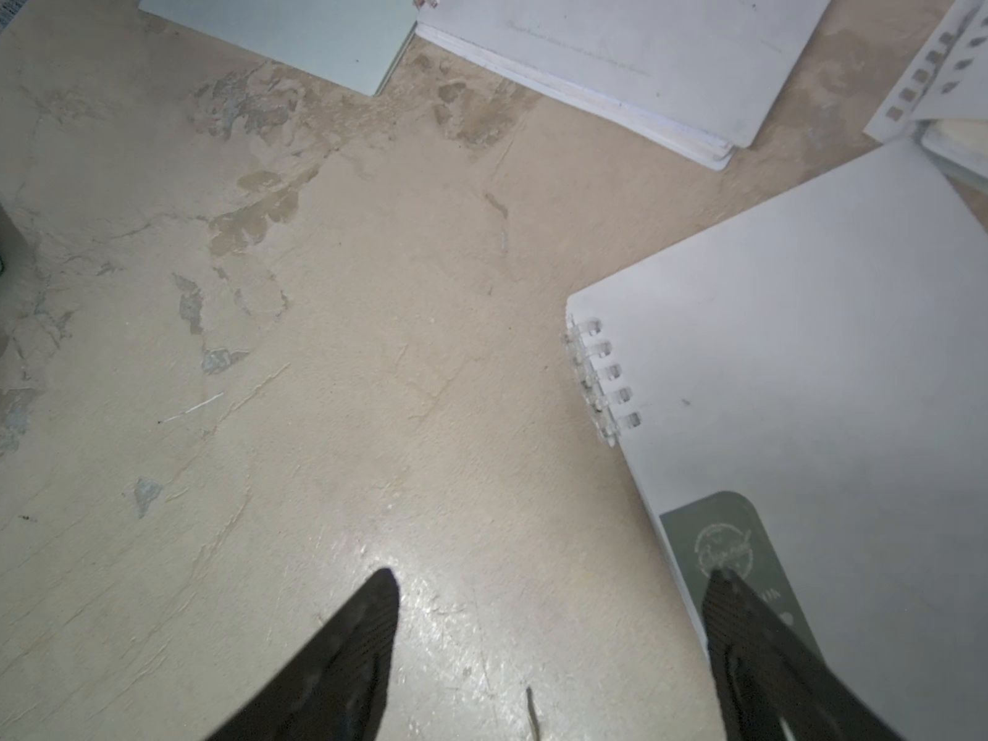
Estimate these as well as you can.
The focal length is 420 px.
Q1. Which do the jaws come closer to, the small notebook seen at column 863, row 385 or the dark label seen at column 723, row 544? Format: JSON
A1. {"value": "dark label"}

